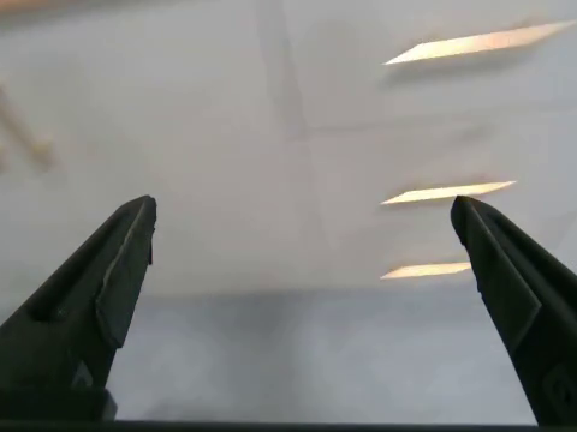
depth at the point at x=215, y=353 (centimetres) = 94.8
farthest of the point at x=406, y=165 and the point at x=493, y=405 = point at x=493, y=405
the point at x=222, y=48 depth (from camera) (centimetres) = 45.5
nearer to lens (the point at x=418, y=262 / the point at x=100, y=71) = point at x=100, y=71
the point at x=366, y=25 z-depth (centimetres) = 43.9
